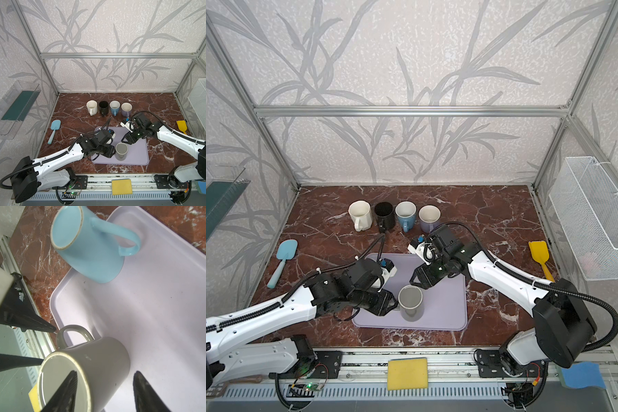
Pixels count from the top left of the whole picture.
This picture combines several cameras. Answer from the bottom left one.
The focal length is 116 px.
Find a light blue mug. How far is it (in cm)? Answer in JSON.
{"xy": [89, 247], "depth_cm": 14.9}
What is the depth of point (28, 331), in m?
0.345
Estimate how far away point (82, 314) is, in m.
0.252
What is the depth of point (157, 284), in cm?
18.5
